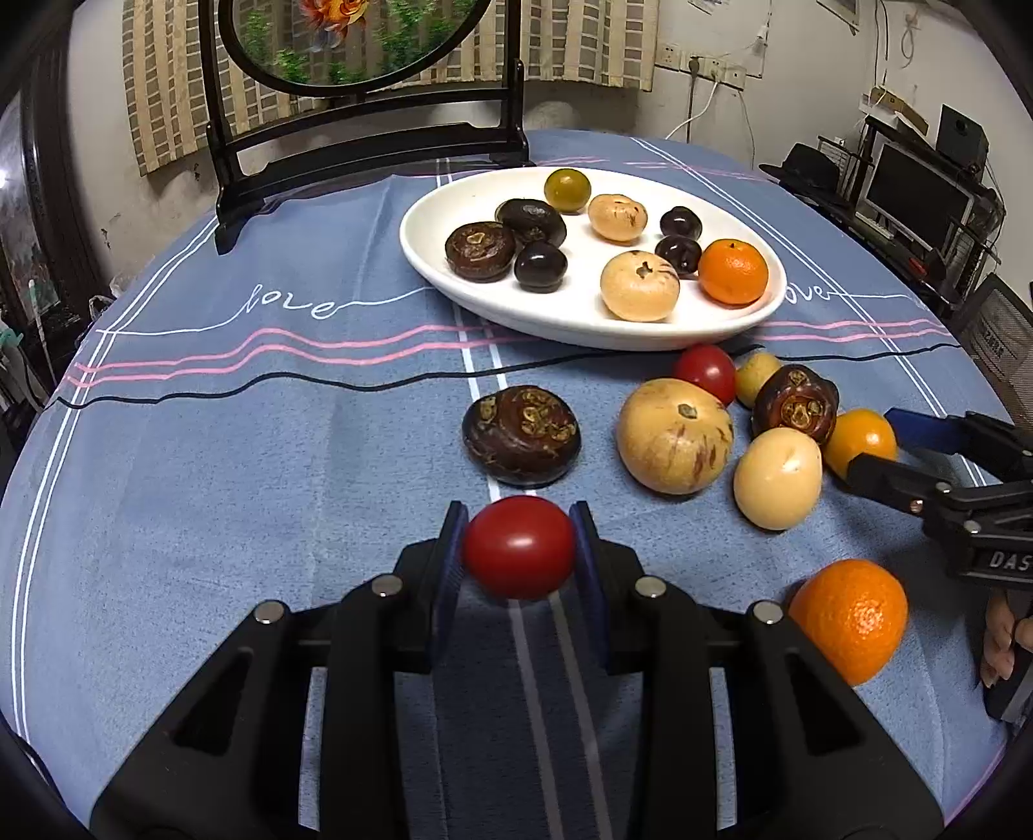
In this image, is the dark brown fruit narrower than 90 mm? (Y/N)
Y
Measure how far the small red tomato at [518, 548] and the white oval plate at [581, 327] are from each other. In millimeters, please. No need to be exact.
93
